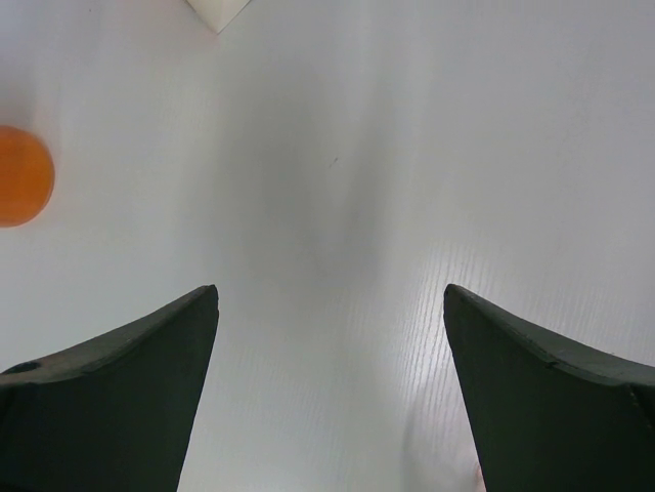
Query: Tell me which of pixel (320,92) and pixel (137,440) sits nearer to the lens.
Result: pixel (137,440)
Query: What is the distance between the camera and pixel (142,444)? [inches] Number only.
Result: 3.6
Query: How far away from the viewer does pixel (446,416) sit? [inches] Number only.
Result: 12.8
Query: From where this photo was taken, how far away is pixel (51,299)? [inches] Number only.
Result: 14.0
Query: Say the depth of pixel (525,293). [inches] Number only.
Result: 12.5
